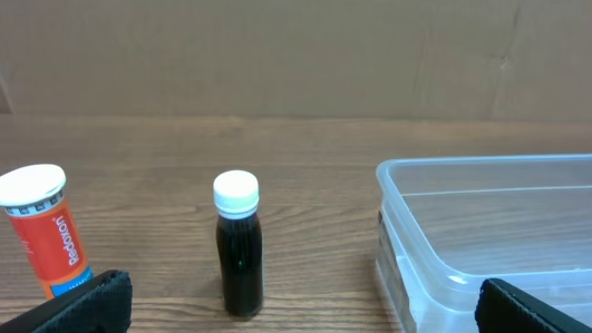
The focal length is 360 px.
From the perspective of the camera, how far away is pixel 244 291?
10.33 inches

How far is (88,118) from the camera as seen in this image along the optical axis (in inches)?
23.36

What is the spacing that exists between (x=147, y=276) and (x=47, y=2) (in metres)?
0.456

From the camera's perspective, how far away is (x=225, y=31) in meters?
0.552

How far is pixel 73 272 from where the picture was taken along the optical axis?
0.711 feet

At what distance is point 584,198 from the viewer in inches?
13.41

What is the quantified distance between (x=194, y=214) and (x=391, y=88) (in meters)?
0.392

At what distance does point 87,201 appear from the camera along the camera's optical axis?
1.320 feet

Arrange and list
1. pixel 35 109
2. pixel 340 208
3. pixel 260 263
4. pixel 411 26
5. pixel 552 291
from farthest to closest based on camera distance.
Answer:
1. pixel 35 109
2. pixel 411 26
3. pixel 340 208
4. pixel 260 263
5. pixel 552 291

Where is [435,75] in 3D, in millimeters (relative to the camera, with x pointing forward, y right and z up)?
(599, 233, 153)

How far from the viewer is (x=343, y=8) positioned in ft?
1.781

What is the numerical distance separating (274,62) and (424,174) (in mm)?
355

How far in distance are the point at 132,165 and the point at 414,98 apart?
454 mm

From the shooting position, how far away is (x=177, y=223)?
375mm

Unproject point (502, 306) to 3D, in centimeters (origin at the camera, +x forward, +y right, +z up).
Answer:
(8.4, 4.8, -3.3)

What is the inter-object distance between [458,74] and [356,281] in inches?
17.40

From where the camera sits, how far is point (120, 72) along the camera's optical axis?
576 mm

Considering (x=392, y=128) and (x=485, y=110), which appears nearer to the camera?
(x=392, y=128)

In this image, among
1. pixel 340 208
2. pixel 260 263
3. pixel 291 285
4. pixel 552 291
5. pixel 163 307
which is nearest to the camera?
pixel 552 291

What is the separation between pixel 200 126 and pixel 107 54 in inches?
7.02

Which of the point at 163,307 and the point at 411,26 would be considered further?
the point at 411,26

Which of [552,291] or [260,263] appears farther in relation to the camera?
[260,263]

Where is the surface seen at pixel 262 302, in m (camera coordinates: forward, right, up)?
(0.287, -0.026, -0.107)
